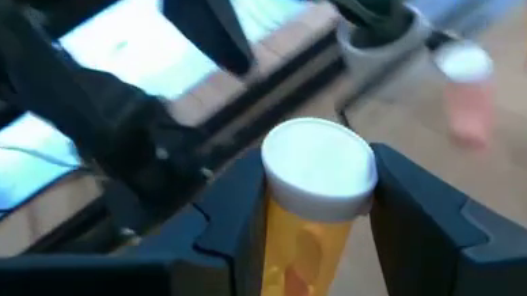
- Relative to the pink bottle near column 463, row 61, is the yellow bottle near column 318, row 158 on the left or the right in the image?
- Left.
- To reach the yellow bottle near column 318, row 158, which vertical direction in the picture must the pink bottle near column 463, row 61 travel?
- Down.
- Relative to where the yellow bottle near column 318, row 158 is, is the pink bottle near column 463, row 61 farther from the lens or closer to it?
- Farther.
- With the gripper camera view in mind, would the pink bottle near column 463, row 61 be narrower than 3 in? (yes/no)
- Yes.
